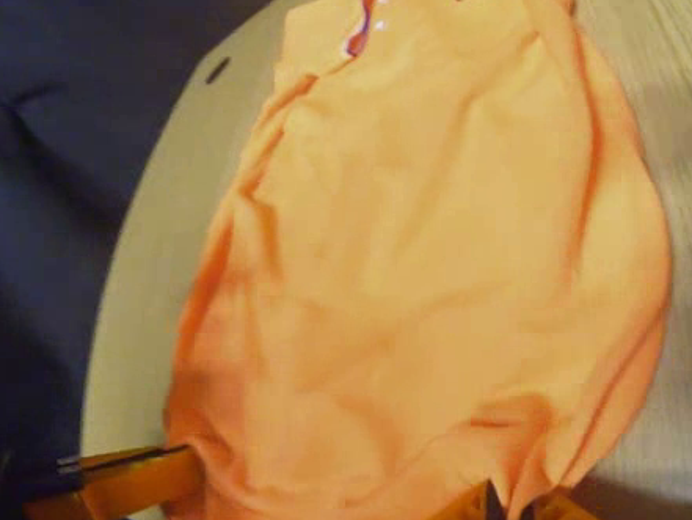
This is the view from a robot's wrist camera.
Comparing how far the spot at (x=112, y=21) and the spot at (x=82, y=146) are from the camera, the farther is the spot at (x=82, y=146).
Measured from the camera, the spot at (x=672, y=366) is 115 mm away.
The camera is separated from the spot at (x=521, y=448) by 129 mm.
Seen from the camera, of the spot at (x=487, y=101) and the spot at (x=499, y=489) the further one is the spot at (x=487, y=101).
